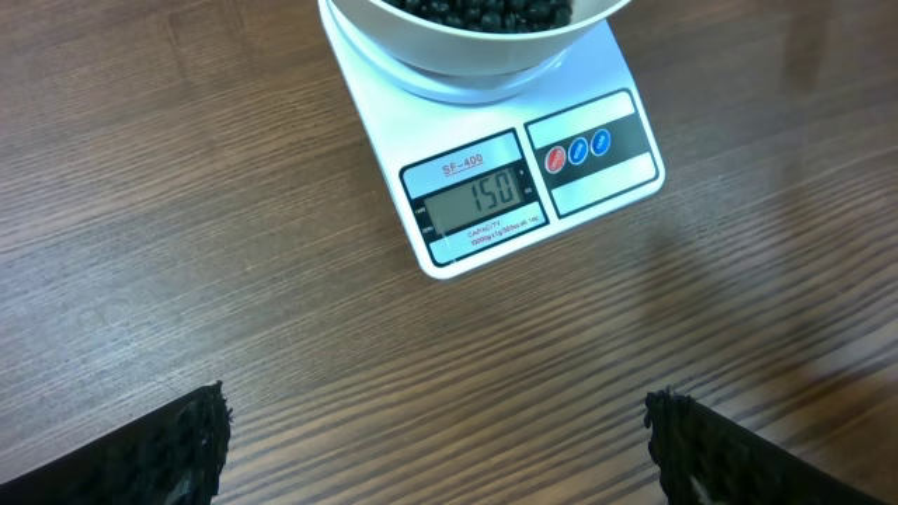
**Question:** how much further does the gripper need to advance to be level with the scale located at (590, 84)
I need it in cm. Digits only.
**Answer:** 19.7

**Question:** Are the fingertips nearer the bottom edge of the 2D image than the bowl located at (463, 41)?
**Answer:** yes

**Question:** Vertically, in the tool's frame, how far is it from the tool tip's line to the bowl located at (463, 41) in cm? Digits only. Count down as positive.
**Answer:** -6.9

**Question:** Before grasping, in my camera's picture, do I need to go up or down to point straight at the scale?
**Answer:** up

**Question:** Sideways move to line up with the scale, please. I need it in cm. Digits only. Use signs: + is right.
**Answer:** 7.8

